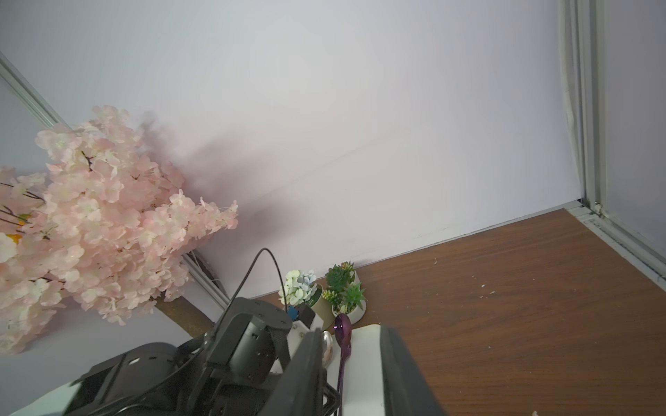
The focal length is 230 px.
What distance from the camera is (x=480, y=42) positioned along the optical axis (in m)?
0.43

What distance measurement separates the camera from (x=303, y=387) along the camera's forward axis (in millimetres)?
73

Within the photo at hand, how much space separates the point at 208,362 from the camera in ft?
0.72

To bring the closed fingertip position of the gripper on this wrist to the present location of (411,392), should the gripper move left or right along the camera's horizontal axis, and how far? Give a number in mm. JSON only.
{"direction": "right", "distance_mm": 16}

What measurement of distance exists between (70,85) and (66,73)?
0.084 feet

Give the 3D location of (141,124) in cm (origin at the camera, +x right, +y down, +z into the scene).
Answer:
(-53.5, -20.8, 61.1)

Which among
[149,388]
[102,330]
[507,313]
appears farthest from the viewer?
[102,330]

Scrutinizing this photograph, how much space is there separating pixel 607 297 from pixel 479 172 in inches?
11.50

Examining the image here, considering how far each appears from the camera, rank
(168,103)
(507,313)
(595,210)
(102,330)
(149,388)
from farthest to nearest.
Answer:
1. (102,330)
2. (168,103)
3. (595,210)
4. (507,313)
5. (149,388)

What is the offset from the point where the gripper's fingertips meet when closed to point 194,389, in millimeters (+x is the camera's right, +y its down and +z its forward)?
(-137, 102, 116)

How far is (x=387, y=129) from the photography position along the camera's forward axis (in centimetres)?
52.8

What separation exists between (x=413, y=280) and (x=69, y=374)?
3.061 feet

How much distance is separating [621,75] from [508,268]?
33.9 cm

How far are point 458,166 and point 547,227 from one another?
21.0 centimetres

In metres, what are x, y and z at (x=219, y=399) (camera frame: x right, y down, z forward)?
(-0.120, 0.171, 0.223)

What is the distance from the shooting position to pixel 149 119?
602 mm

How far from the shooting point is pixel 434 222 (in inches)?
24.15

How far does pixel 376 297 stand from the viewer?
56.0 cm

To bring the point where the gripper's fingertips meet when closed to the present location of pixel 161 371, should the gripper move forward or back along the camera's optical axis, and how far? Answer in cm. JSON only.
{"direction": "forward", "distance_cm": 11.4}

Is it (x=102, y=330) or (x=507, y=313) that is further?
(x=102, y=330)

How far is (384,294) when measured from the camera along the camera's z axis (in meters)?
0.55

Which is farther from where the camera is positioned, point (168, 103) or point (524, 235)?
point (168, 103)

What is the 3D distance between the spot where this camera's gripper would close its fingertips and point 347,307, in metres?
0.46

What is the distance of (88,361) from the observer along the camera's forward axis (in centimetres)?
63.9

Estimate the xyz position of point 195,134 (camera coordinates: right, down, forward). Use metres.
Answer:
(-0.386, -0.181, 0.603)

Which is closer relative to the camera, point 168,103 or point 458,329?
point 458,329

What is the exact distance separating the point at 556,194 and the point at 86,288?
3.243ft
